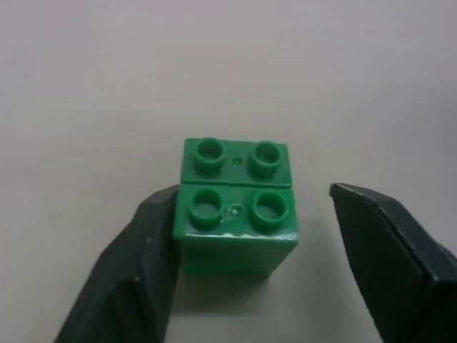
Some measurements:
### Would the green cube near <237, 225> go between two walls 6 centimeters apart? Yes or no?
yes

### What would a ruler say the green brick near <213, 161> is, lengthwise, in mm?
close to 33 millimeters

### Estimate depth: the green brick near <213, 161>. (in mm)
It's roughly 81 millimeters from the lens.

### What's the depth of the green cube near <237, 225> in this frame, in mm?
I'd estimate 75 millimeters.

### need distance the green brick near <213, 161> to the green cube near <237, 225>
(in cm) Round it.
Best guess: 2 centimeters.

